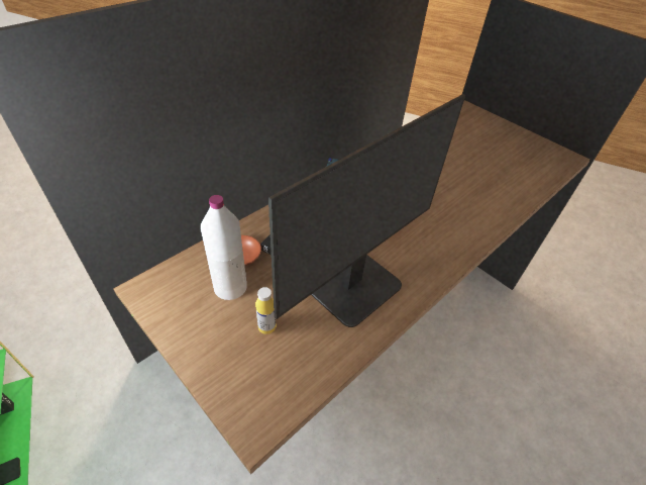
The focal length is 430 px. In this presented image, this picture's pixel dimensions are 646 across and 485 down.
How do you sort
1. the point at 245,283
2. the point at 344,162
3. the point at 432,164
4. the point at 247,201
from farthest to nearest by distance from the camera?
1. the point at 247,201
2. the point at 245,283
3. the point at 432,164
4. the point at 344,162

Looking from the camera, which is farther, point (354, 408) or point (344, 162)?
point (354, 408)

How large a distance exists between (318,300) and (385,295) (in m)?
0.18

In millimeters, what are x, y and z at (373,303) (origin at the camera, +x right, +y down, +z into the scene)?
(135, 162, 1131)

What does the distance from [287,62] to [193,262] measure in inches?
31.18

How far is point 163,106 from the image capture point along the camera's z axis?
1.27 meters

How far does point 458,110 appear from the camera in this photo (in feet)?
3.23

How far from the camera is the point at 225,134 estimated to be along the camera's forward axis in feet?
4.91

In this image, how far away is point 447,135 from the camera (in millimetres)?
1019

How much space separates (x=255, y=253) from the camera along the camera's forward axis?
4.031 ft

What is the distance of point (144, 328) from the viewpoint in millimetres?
1053

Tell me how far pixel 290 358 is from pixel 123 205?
77.0cm

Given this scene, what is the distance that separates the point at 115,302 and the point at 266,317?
85.7cm

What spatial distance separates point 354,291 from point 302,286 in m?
0.26

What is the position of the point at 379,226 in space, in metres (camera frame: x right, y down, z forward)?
(0.136, -0.038, 1.038)

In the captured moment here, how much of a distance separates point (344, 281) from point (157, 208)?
0.74m

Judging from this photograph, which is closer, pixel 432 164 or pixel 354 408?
pixel 432 164

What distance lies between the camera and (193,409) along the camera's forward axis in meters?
1.75

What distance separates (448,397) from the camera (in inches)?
72.85

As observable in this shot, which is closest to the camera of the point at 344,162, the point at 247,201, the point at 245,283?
the point at 344,162

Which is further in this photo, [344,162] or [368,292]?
[368,292]

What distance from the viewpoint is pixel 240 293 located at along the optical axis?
3.702ft

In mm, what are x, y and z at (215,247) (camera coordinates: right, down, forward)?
(-246, 10, 977)
